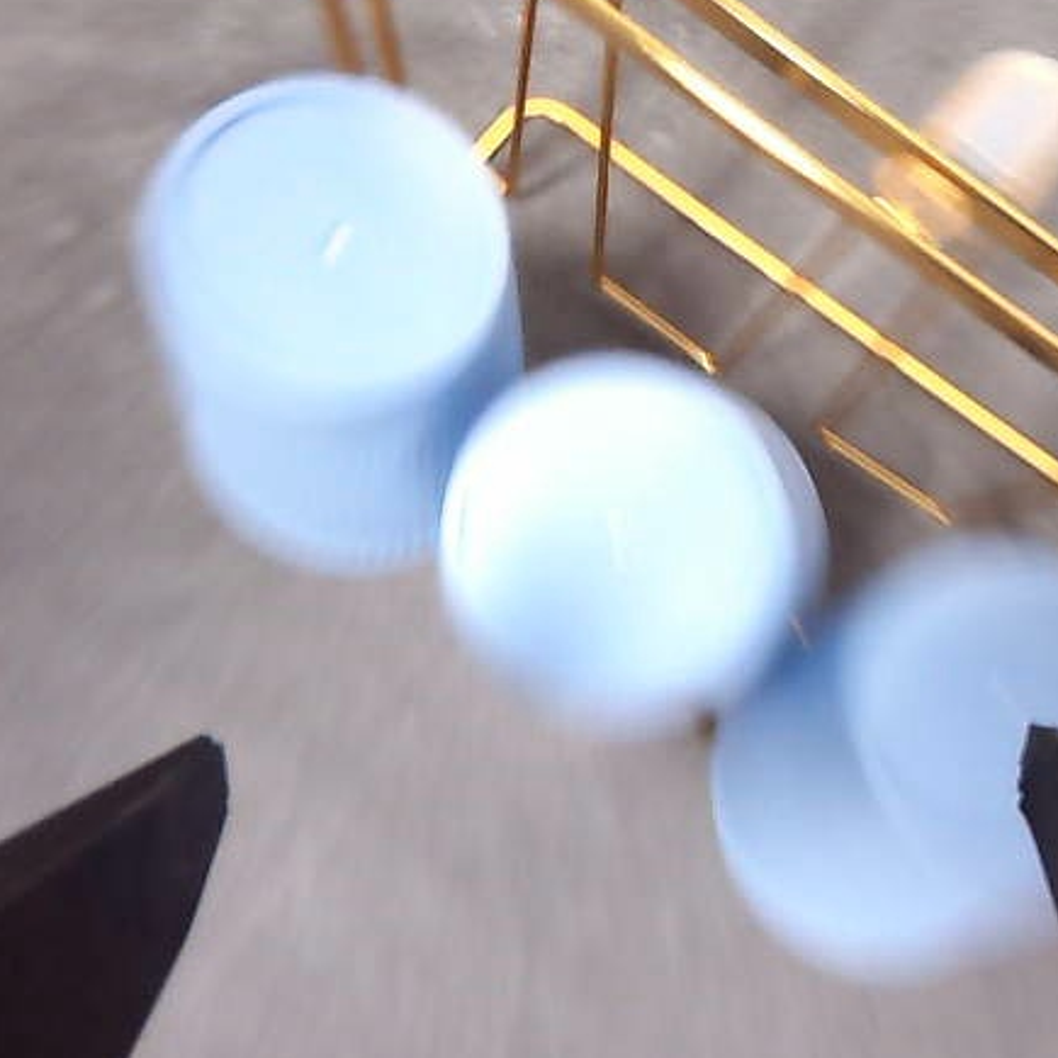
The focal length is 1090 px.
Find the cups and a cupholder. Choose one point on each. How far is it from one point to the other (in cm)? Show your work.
Cups: at (623, 531), depth ≈ 17.4 cm
Cupholder: at (850, 195), depth ≈ 15.7 cm
Offset in the image plane ≈ 5.8 cm
Depth offset = 17.4 - 15.7 = 1.7 cm
Distance = sqrt(offset in the image plane^2 + depth offset^2) = sqrt(5.8^2 + 1.7^2) = 6.0 cm
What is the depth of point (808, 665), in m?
0.198
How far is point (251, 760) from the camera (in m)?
0.305
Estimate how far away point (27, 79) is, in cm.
33.2
